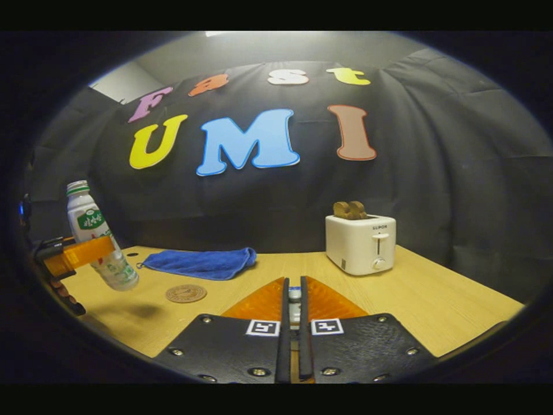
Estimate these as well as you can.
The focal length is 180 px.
- For this image, determine the depth of the spot at column 336, row 184. (in mm) Just the number.
= 568
- Which one is closer to the lens, the blue cloth located at column 198, row 262 or the white toaster located at column 361, row 243, in this image?
= white toaster
- Identify the one closer to the camera: the spot at column 212, row 149 or the round brown coaster located at column 186, row 293.
= round brown coaster located at column 186, row 293
- what is distance between the spot at column 396, row 273 and the spot at column 325, row 161
(in mm) Just the number.
= 458
